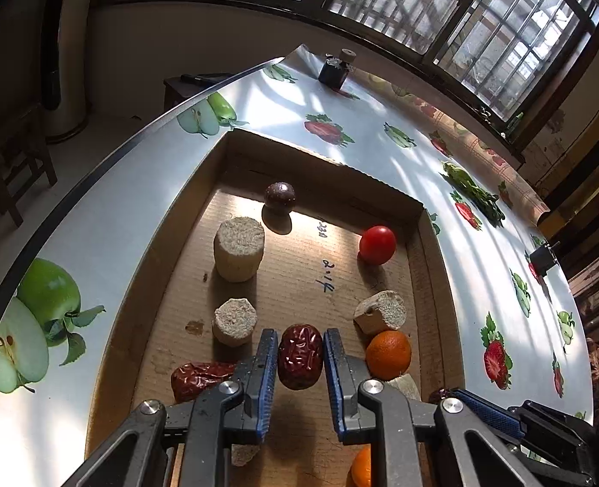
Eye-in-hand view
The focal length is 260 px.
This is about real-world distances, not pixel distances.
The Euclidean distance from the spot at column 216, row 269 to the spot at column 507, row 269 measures 43.3 centimeters.
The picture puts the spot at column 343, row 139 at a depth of 34.4 centimeters.
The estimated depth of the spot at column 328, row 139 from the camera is 33.1 centimeters.
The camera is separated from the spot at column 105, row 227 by 13.9 centimeters.
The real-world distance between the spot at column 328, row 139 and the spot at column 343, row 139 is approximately 2.7 centimeters.
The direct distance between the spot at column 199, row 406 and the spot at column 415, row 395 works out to 13.1 centimeters.
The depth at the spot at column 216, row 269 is 16.4 centimeters.
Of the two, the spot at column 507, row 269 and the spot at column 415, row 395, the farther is the spot at column 507, row 269.
